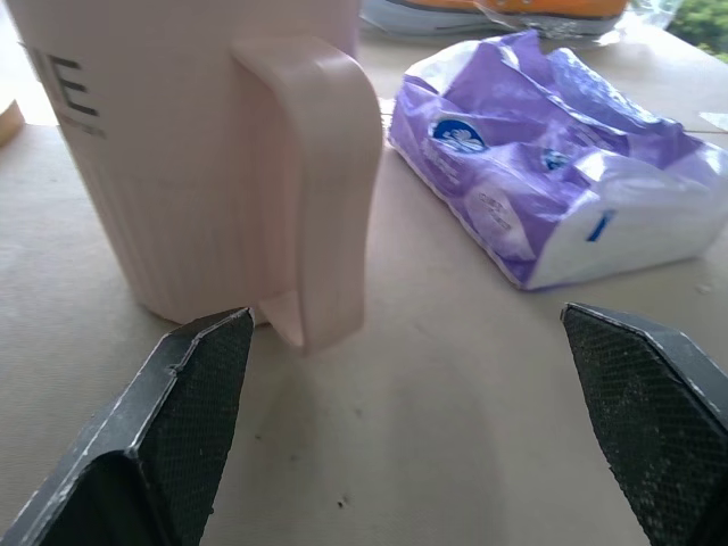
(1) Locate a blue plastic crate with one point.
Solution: I can't spot any blue plastic crate.
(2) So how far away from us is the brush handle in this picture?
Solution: No brush handle in view, so I can't say.
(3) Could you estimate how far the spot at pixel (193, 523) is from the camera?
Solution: about 6.7cm
